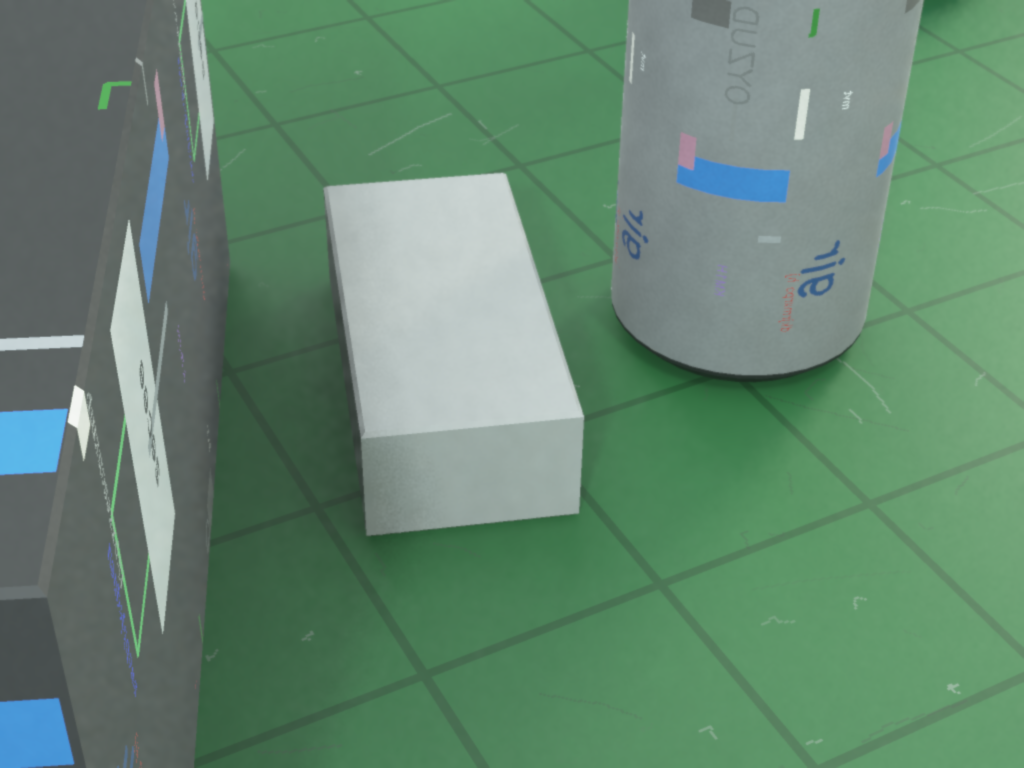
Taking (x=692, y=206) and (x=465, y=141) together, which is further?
(x=465, y=141)

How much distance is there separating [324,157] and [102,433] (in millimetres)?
222

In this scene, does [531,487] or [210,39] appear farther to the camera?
[210,39]

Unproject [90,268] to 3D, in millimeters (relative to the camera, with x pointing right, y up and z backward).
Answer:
(-48, 13, -187)

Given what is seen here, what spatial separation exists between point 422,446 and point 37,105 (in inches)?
3.60

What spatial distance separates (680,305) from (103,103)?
0.13 m

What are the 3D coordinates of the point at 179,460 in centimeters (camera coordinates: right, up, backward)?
(-5.1, -1.2, -24.9)

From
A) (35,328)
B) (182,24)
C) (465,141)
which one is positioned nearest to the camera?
(35,328)

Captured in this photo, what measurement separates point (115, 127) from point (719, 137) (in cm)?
11.8

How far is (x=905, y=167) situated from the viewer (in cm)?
39.5

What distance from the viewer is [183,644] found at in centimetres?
24.3

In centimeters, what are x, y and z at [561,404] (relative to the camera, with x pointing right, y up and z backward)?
(0.9, -0.4, -28.2)

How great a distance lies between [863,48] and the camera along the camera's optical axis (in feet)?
0.92

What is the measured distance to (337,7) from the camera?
460 mm

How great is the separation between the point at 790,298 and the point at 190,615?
0.13 meters

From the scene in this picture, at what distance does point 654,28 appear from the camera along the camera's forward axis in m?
0.29

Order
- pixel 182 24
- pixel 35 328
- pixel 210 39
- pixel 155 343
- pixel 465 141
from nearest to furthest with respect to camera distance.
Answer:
pixel 35 328
pixel 155 343
pixel 182 24
pixel 465 141
pixel 210 39

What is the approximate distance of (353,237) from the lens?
0.32m

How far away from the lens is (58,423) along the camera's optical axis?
0.17m

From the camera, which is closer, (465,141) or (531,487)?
(531,487)

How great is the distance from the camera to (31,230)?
193 millimetres

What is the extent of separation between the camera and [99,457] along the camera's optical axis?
17.8cm

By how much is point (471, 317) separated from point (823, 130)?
72 millimetres
